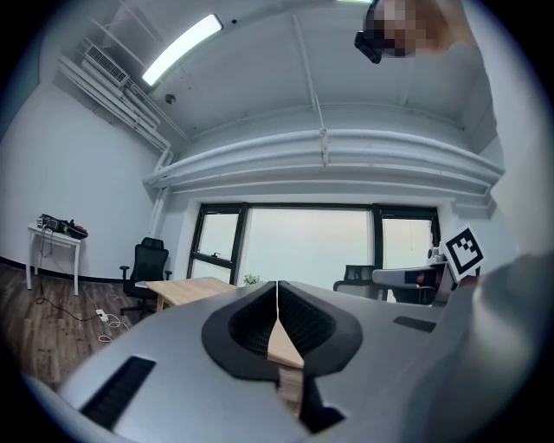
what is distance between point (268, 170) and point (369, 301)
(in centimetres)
151.1 centimetres.
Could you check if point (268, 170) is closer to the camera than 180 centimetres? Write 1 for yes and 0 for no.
1
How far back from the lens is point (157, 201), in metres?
1.950 metres.
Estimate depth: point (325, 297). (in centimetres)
7.1 centimetres.
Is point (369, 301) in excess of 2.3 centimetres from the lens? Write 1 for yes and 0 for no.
1
